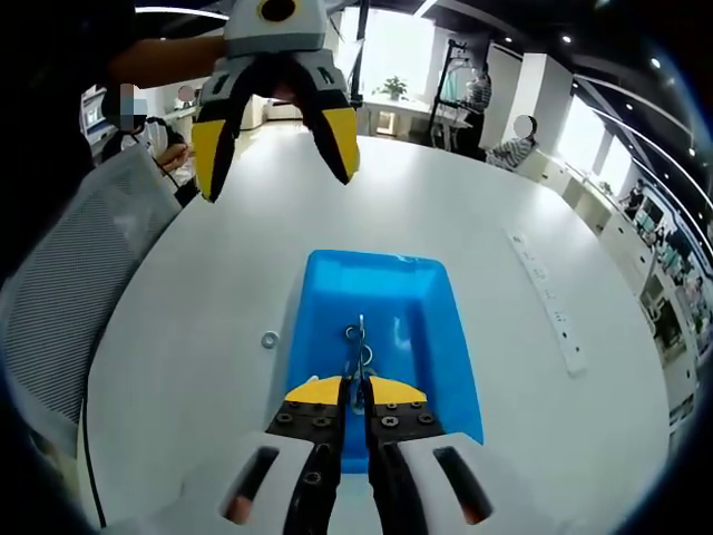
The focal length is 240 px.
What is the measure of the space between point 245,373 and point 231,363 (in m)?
0.017

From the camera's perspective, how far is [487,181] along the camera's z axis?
1.817 feet

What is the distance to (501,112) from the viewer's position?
2.750 meters

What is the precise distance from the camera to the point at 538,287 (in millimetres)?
282

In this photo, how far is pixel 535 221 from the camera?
43.9cm

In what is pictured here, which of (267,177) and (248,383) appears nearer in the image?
(248,383)

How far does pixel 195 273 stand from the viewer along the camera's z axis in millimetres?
230

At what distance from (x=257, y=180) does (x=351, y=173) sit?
1.182 ft

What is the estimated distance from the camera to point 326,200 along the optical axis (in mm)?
362

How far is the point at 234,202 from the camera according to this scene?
0.338m

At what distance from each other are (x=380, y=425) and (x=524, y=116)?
2380 millimetres

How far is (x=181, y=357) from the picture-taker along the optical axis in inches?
6.38

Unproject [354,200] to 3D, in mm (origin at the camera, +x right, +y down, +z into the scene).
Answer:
(-5, -117, 370)

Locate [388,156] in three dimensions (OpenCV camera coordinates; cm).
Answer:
(7.8, -29.9, 55.3)

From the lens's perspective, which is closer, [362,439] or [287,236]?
[362,439]

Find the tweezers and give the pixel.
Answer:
(362,349)

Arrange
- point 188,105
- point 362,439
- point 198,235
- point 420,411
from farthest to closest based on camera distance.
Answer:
1. point 188,105
2. point 198,235
3. point 362,439
4. point 420,411

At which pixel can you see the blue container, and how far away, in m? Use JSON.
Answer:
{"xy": [440, 323], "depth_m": 0.189}

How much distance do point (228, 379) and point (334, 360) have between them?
0.306 ft
